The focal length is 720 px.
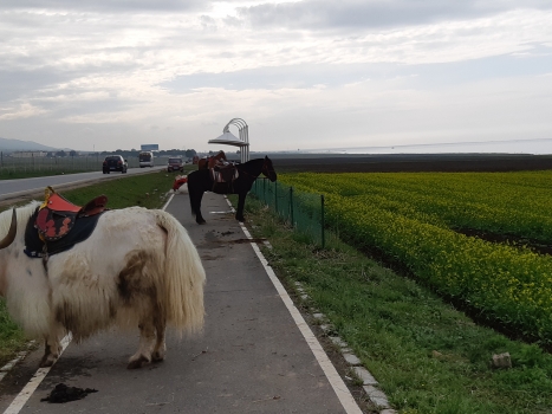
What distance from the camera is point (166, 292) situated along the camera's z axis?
22.5ft

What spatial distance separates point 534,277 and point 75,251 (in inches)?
262

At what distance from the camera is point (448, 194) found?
3052cm

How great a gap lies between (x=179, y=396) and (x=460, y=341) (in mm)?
3480

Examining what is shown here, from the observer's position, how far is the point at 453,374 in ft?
21.9

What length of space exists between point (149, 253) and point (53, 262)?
0.87 m

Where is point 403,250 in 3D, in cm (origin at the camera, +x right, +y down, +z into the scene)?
(245, 83, 1362)

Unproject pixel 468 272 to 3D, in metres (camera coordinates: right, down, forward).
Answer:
(2.99, 1.02, 10.94)

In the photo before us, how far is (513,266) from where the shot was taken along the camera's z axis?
36.3 ft

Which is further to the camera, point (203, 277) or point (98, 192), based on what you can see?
point (98, 192)

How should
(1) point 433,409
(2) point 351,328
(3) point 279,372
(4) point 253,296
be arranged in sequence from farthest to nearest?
1. (4) point 253,296
2. (2) point 351,328
3. (3) point 279,372
4. (1) point 433,409

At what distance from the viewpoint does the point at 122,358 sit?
7.36m

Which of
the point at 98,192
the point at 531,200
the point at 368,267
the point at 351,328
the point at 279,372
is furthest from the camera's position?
the point at 98,192

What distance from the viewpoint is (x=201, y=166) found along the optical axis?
823 inches

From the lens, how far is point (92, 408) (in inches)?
232

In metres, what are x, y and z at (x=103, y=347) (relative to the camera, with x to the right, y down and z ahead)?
(-1.86, 1.51, 7.87)

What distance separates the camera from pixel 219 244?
16.3 metres

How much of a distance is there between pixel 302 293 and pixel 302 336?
2453 mm

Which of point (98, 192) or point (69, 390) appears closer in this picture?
point (69, 390)

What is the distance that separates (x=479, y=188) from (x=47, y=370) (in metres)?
29.4

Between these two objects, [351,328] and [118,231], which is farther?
[351,328]

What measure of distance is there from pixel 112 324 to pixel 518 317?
471 cm

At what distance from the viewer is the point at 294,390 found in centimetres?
615
